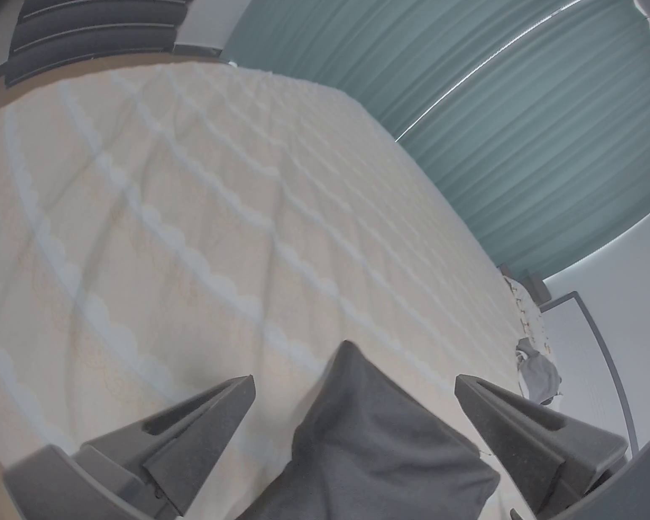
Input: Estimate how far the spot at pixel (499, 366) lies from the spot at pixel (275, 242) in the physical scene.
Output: It's about 61.7 cm.
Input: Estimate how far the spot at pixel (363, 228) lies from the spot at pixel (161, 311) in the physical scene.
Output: It's about 27.8 cm.
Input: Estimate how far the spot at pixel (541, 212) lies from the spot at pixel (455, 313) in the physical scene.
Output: It's about 156.9 cm.
